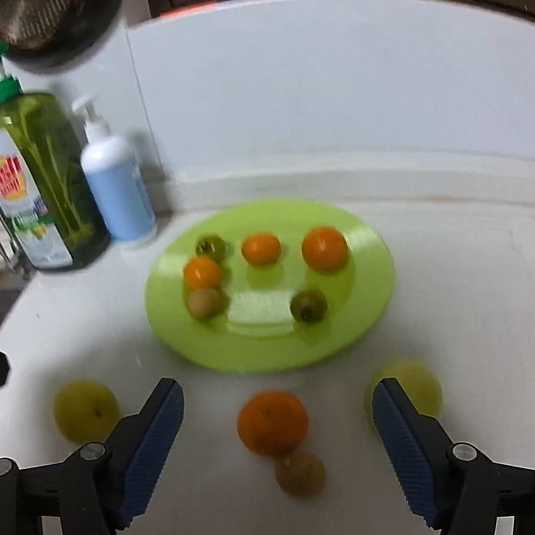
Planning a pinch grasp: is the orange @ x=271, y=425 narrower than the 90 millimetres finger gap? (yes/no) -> yes
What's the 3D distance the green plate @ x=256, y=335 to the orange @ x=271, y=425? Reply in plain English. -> As the crow flies, the green plate @ x=256, y=335 to the orange @ x=271, y=425 is 92 millimetres.
